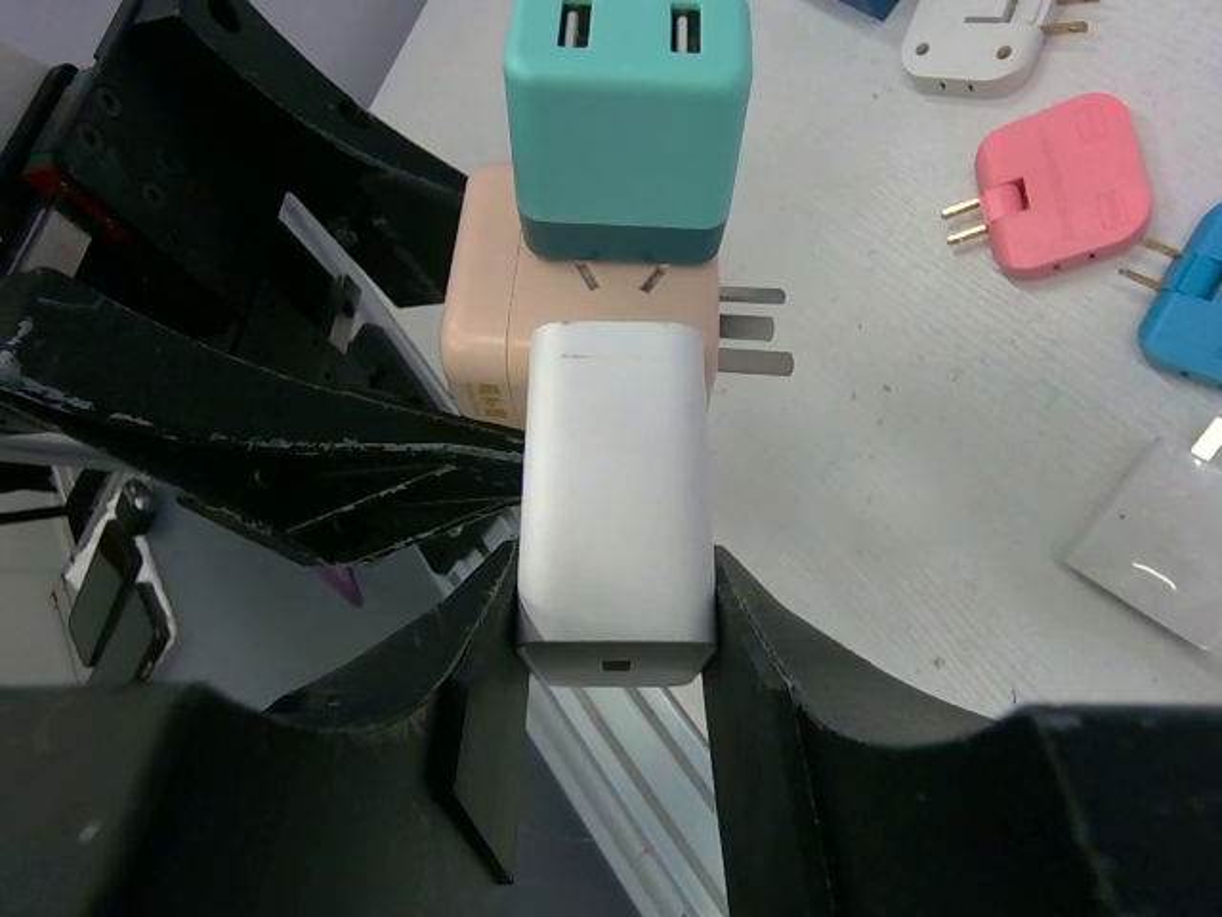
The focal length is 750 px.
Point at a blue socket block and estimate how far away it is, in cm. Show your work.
Location: (625, 90)
Edge pixels: (510, 131), (743, 131)
Apparent size = 743 − 510 = 233 px
Actual size ≈ 3.9 cm
Distance = focal length × actual size ÷ apparent size = 750 × 3.9 ÷ 233 = 12.6 cm
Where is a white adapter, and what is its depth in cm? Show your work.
Location: (617, 516)
Edge pixels: (616, 321), (616, 684)
Apparent size = 684 − 321 = 363 px
Actual size ≈ 6.1 cm
Distance = focal length × actual size ÷ apparent size = 750 × 6.1 ÷ 363 = 12.6 cm
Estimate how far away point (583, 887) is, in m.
0.408
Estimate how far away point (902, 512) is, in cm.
33.5
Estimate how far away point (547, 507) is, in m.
0.118
